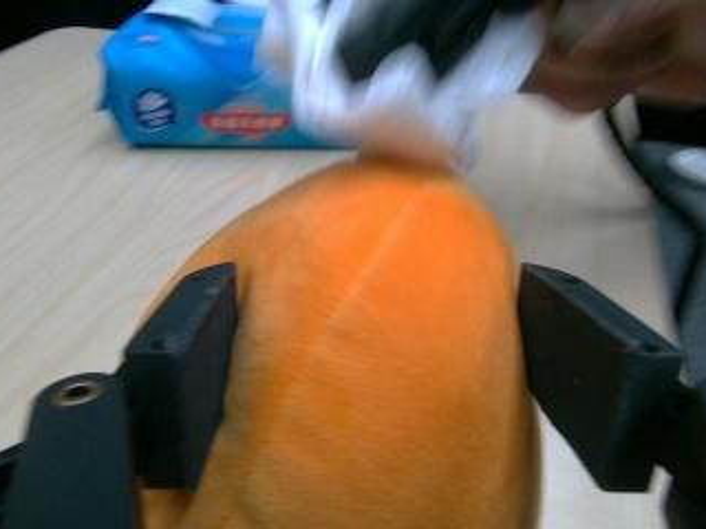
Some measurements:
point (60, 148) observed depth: 0.34 m
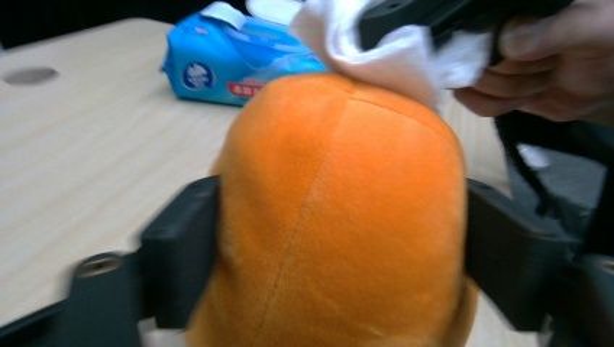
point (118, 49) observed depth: 0.44 m
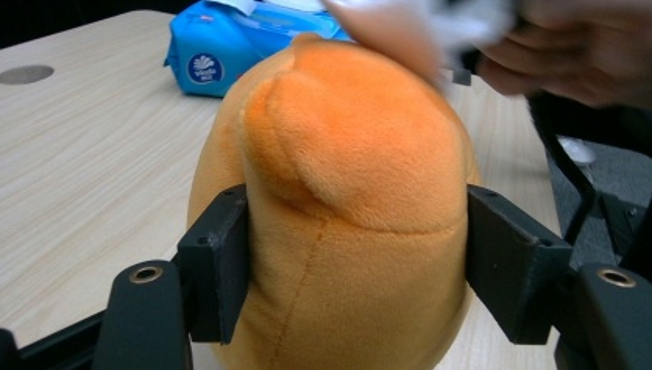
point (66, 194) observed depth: 0.23 m
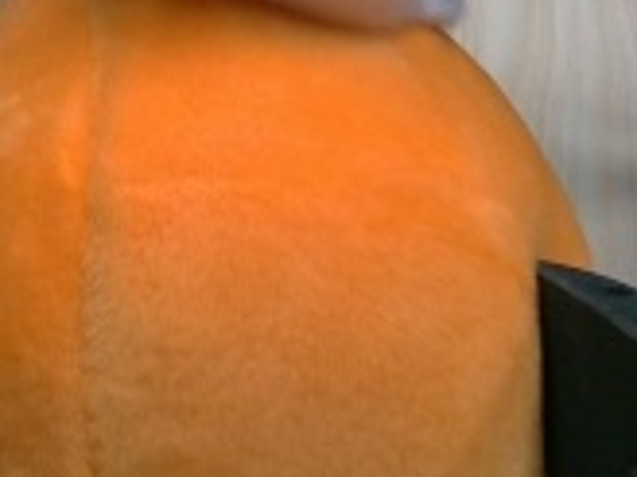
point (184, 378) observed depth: 0.07 m
